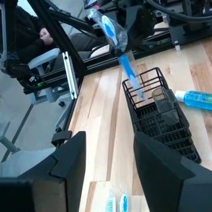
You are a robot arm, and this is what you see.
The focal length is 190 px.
Prompt: What is the projected distance from the fingertips to the blue handle seen at 131,72 along the approach direction? Give it in centimeters.
Response: 22.3 cm

Prompt: The gripper must shift which way to line up with the blue handle seen at 131,72, left or right?
Response: right

